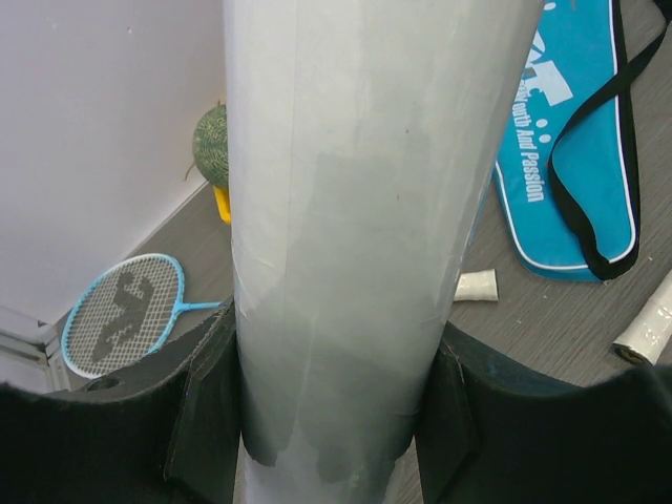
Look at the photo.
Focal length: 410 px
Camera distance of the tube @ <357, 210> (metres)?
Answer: 0.069
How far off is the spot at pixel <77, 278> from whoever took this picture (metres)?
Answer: 0.689
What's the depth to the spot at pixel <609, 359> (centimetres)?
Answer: 34.2
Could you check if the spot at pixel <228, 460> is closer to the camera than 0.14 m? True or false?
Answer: true
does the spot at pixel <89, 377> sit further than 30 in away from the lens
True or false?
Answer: false
